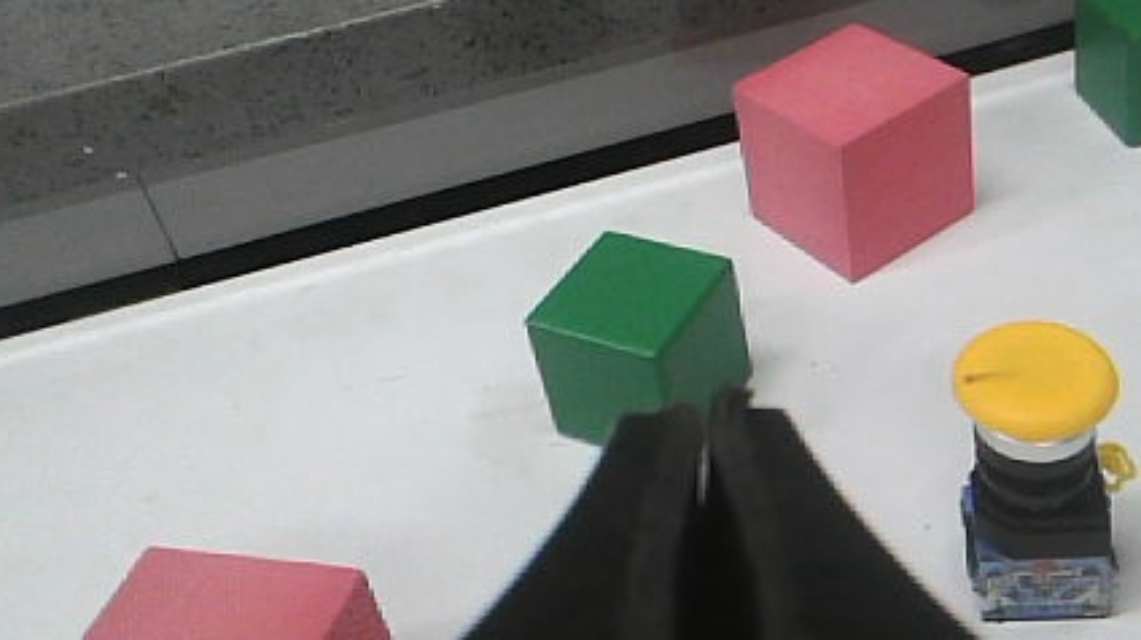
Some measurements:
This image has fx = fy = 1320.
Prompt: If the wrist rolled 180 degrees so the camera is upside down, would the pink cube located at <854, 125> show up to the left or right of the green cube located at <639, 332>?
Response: Left

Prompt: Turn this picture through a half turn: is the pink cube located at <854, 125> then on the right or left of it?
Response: Left

